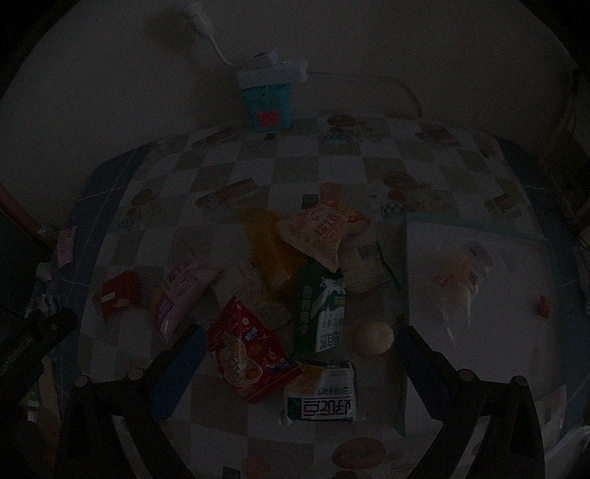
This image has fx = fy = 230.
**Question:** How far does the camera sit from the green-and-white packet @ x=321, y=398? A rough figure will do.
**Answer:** About 16 cm.

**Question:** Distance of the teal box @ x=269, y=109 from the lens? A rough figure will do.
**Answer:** About 32 cm.

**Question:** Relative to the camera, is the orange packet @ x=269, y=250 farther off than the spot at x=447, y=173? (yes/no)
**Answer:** No.

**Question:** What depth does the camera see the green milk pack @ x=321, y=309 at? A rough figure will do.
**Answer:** About 17 cm.

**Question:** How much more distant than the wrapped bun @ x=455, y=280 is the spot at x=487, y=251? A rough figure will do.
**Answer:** About 6 cm.

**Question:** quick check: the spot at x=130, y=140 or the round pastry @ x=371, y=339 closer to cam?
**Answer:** The round pastry @ x=371, y=339.

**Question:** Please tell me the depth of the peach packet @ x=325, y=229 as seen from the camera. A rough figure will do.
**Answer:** About 20 cm.

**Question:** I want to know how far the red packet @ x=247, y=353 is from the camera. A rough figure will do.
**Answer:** About 17 cm.

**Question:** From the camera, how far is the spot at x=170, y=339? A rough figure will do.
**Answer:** About 22 cm.

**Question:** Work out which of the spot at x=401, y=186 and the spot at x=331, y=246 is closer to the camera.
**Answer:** The spot at x=331, y=246.

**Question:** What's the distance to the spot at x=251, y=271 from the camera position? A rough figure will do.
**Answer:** About 23 cm.

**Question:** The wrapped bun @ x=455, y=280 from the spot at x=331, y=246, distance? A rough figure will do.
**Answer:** About 12 cm.

